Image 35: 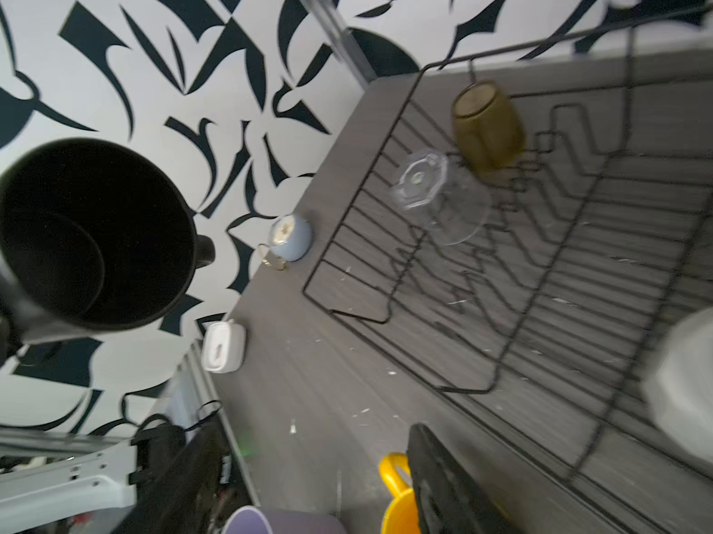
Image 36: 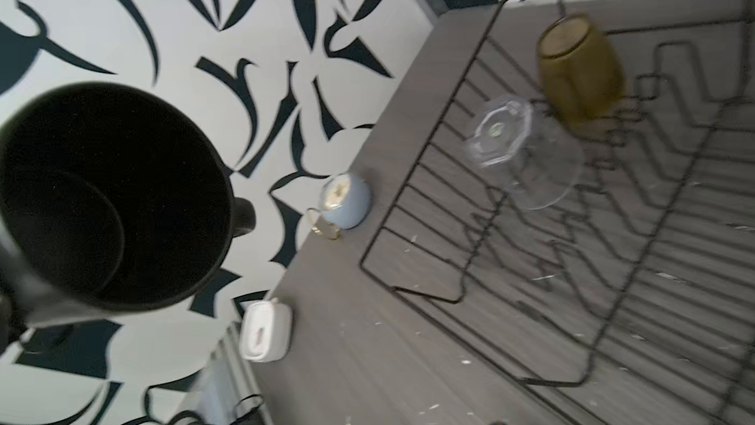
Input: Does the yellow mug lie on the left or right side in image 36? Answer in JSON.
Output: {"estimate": "right"}
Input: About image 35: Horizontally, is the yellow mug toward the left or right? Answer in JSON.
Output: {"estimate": "right"}
